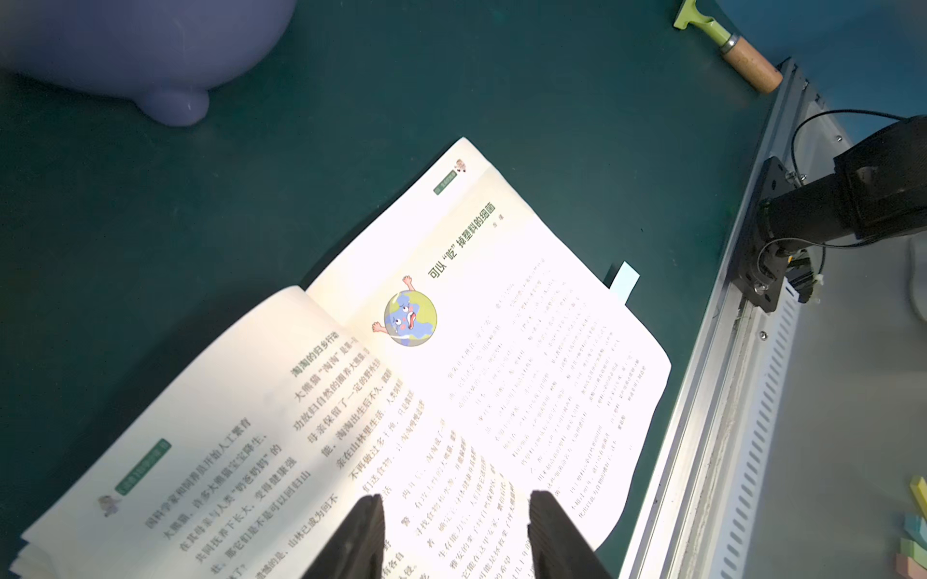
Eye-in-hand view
**Could you tell me how far to the left or right the purple bin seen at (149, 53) is from the fingers? Tell me briefly.**
That's 0.135m to the left.

**How should I move, left or right, to get my gripper in line with the sticky note seen at (625, 278)? Tell me briefly.**
The answer is right.

**Distance of the purple bin from the lens? Tell me briefly.**
That's 0.141m.

**What's the remaining forward stroke to the book seen at (455, 379)? Tell me briefly.**
Around 0.103m to go.

